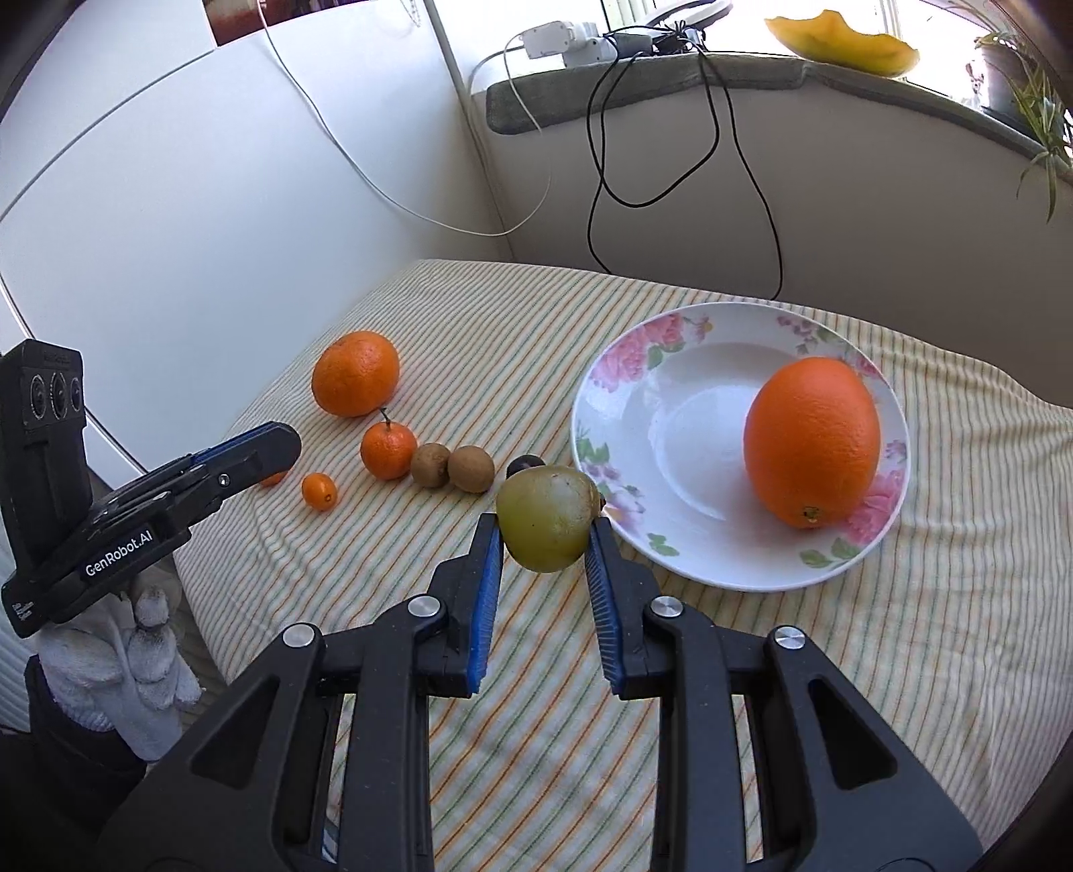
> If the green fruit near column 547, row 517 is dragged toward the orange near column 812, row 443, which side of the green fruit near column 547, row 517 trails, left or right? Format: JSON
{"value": "left"}
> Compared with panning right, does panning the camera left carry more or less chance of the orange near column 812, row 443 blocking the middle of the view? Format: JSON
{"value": "less"}
